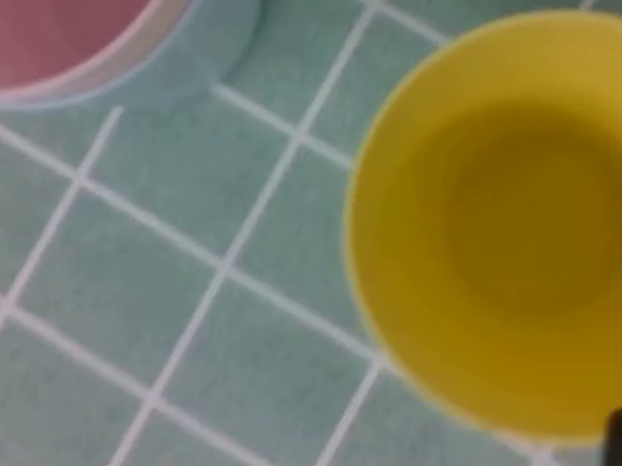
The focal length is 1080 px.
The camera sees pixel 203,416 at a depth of 306 mm.
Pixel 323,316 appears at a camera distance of 300 mm.
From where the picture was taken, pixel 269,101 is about 303 mm away.
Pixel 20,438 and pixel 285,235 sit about 95 mm from each other.
